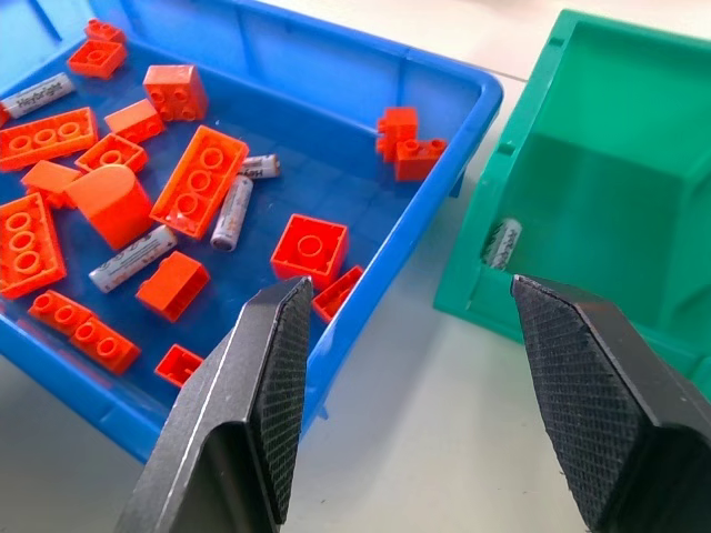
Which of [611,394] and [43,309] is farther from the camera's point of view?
[43,309]

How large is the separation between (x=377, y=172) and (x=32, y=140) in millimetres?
219

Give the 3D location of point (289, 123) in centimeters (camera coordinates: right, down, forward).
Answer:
(-3.9, -9.2, 28.3)

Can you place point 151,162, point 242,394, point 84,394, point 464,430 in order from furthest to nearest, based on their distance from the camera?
point 151,162, point 464,430, point 84,394, point 242,394

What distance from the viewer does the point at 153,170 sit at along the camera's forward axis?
26.7 cm

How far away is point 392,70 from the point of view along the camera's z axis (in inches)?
9.41

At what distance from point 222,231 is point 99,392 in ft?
0.355

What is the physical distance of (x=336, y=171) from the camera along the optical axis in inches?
10.35

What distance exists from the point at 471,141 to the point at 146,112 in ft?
0.667

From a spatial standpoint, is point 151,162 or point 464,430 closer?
point 464,430

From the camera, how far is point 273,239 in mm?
240

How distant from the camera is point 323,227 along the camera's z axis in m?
0.223

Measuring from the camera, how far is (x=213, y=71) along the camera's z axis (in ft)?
1.010

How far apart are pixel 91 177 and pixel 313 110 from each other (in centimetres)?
13.9

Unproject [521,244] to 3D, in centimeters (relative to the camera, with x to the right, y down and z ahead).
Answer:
(9.2, -1.1, 23.5)

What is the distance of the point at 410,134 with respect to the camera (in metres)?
0.246

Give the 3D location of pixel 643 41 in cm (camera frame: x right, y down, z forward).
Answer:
(14.4, -11.0, 21.3)

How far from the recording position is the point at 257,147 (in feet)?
0.905

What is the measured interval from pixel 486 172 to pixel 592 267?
85 mm

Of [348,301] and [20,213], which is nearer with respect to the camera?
[348,301]

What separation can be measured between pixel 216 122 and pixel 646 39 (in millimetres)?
246

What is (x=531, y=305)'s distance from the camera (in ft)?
0.302

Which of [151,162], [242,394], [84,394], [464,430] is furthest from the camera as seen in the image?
[151,162]
